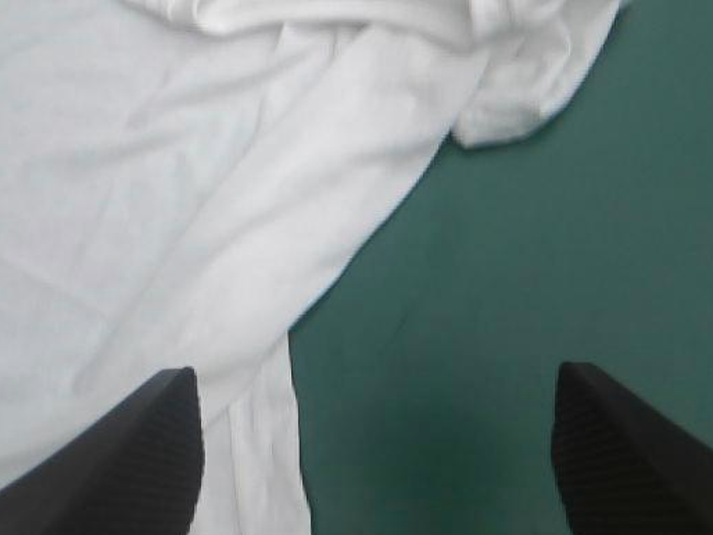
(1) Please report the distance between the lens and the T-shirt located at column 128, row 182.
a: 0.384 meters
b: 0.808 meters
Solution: a
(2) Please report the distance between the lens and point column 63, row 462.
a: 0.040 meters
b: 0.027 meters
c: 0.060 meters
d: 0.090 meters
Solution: d
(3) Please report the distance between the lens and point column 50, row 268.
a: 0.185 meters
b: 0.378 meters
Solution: b
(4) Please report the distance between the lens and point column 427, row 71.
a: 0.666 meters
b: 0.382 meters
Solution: b
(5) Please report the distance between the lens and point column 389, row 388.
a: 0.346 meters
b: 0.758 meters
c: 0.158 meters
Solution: a
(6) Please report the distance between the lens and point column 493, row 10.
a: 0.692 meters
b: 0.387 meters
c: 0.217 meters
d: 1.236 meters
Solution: b
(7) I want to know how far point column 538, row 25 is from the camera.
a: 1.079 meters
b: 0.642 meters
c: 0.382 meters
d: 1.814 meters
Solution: c
